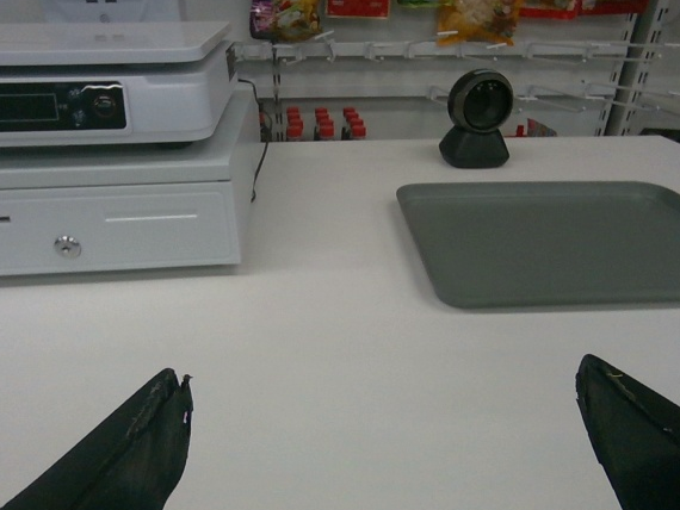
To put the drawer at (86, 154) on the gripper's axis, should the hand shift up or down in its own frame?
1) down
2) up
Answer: 1
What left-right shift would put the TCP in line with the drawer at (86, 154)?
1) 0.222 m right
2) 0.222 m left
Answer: 2
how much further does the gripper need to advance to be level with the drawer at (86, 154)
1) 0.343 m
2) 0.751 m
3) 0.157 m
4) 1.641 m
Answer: 1
